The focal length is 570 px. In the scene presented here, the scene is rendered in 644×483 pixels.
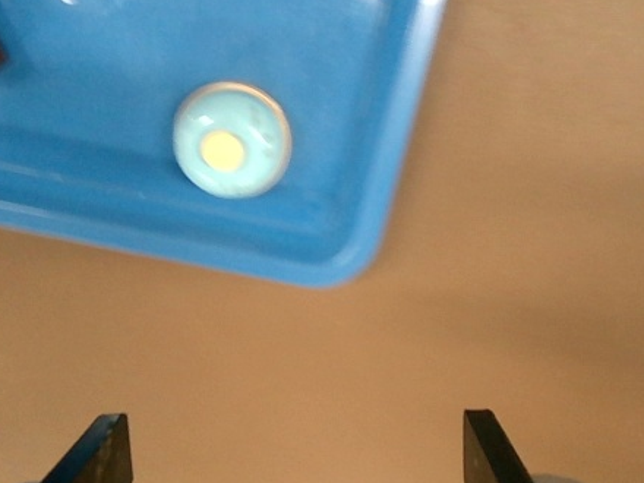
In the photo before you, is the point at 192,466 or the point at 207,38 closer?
the point at 207,38

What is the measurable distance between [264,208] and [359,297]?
8.6 cm

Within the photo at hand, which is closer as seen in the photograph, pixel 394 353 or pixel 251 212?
pixel 251 212

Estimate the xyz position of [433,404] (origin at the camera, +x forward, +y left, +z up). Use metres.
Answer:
(0.398, -0.078, -0.113)

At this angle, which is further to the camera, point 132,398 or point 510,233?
point 132,398

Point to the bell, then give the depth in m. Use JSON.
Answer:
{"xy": [233, 139], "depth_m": 0.288}

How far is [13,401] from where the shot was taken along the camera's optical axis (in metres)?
0.393

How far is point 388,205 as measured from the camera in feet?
1.033

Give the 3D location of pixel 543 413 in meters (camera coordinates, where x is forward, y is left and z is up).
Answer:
(0.402, -0.157, -0.122)

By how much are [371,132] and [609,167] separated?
0.154 m

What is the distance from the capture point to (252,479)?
16.40 inches

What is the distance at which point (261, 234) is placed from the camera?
1.118ft

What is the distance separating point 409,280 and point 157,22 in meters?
0.215

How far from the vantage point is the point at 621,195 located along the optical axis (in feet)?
1.144

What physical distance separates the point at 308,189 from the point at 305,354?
4.51 inches

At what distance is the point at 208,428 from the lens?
40.2 centimetres

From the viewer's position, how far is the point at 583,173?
34.4 centimetres

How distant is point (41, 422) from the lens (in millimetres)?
398
